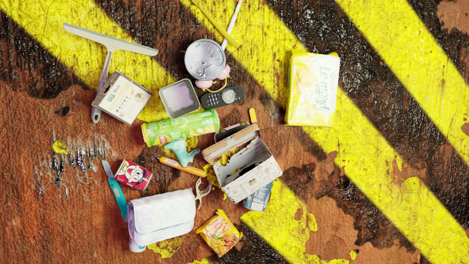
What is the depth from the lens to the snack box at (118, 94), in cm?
92.7
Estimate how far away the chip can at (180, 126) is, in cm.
98.2
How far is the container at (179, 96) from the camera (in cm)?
94.5
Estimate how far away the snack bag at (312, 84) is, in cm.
104.4
